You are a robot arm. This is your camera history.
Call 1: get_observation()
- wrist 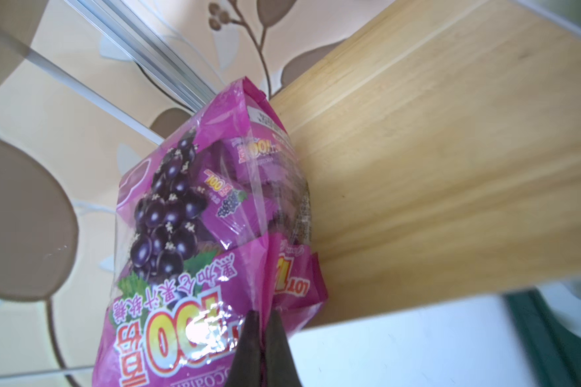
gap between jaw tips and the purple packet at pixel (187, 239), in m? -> around 0.049 meters
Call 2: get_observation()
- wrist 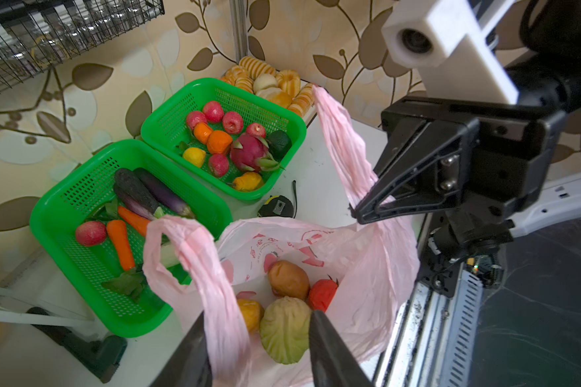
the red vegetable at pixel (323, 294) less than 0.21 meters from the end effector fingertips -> no
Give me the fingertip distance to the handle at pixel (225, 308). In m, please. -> around 0.023 meters
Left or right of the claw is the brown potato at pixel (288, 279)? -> right
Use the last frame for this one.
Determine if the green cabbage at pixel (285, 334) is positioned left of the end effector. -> no
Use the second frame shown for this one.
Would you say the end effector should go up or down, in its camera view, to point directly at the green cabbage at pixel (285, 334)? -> down
